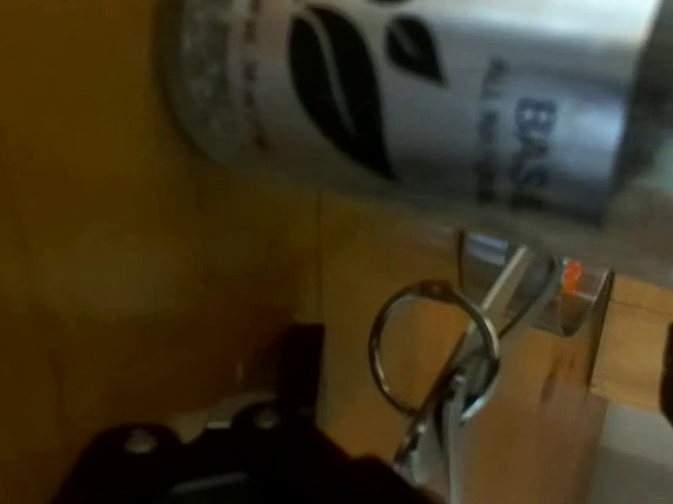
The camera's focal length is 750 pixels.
Query: What depth would a depth sensor at the camera report for the dark-lidded spice jar seen at (x=477, y=72), in metres?
Result: 0.083 meters
Query: Could you check which is nearer to the camera, the spot at (x=332, y=382) or the spot at (x=201, y=62)?
Result: The spot at (x=201, y=62)
Query: how far apart the spot at (x=201, y=62) and the dark-lidded spice jar seen at (x=477, y=72)
[metres]
Result: 0.040 meters
Query: Which one is farther, camera-wise: the spot at (x=375, y=11) or the spot at (x=353, y=361)?
Result: The spot at (x=353, y=361)
Query: Give the depth of the spot at (x=503, y=208) relative to the camera. [metres]
Result: 0.091 meters
Query: Tell me the distance between the camera and the spot at (x=45, y=11). [metres]
Result: 0.094 meters
Query: Give me the range from the camera to the spot at (x=445, y=46). [metres]
Result: 0.085 meters
Query: Find the distance between the spot at (x=445, y=46) and the spot at (x=45, y=11). [metres]
Result: 0.050 meters
